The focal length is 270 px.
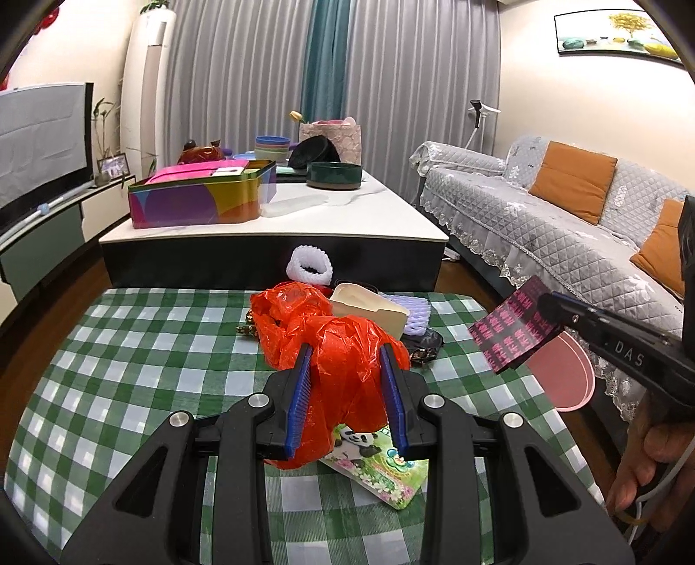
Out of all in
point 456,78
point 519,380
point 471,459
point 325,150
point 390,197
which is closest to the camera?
point 471,459

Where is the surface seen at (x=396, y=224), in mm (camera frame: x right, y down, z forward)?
(80, -97, 426)

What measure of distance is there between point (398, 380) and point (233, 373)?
23.4 centimetres

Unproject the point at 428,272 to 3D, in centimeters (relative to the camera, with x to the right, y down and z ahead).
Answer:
(12.9, -1.8, 41.5)

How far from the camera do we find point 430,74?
1.675 metres

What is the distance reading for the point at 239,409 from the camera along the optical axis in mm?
72

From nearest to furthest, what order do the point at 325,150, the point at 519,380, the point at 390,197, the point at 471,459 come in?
1. the point at 471,459
2. the point at 519,380
3. the point at 390,197
4. the point at 325,150

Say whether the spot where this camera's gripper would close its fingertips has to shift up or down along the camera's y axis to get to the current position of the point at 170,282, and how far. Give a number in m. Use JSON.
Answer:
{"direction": "up", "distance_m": 0.036}

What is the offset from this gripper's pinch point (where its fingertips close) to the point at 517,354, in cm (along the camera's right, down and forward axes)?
(13.1, 2.0, 4.0)

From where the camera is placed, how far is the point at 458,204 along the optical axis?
4.092ft

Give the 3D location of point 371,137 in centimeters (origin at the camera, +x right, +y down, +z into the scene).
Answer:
(19.6, -119.5, 195.8)

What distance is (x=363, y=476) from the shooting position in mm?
167

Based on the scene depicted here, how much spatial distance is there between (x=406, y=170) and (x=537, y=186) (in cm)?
117.7

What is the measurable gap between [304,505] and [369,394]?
137 millimetres

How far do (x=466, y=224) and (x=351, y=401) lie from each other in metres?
1.247

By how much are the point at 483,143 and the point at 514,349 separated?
8.116 feet

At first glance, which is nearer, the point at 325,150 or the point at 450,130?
the point at 325,150

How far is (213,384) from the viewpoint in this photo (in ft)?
0.808

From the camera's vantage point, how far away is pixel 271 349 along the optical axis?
0.166m

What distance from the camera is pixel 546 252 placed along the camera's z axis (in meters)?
0.686

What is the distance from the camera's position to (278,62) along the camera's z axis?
4.955ft

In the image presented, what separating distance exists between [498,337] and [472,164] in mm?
1836

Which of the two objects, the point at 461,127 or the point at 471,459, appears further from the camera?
the point at 461,127

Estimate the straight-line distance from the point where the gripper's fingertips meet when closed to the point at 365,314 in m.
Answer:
0.106

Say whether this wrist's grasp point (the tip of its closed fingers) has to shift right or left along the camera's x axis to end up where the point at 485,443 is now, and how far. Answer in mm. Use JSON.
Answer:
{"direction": "right", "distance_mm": 42}

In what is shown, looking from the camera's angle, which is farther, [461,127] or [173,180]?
[461,127]

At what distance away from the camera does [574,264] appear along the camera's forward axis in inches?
22.45
